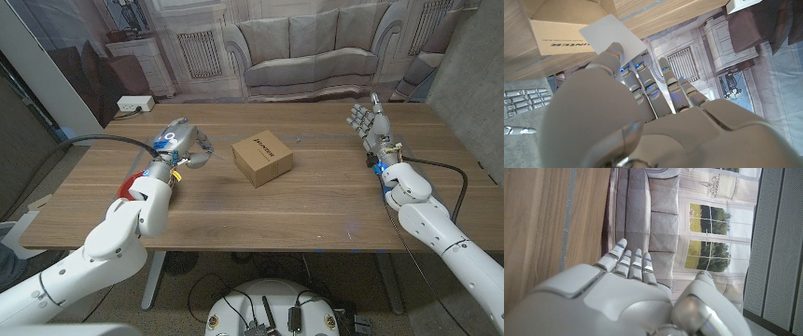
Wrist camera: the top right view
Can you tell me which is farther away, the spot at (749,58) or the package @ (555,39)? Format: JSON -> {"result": "spot at (749,58)"}
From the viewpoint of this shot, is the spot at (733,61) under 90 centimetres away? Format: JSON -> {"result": true}
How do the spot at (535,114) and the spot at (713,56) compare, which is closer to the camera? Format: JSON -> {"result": "spot at (713,56)"}
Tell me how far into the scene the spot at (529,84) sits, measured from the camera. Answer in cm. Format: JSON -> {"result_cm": 76.6}
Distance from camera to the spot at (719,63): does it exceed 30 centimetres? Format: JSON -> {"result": true}
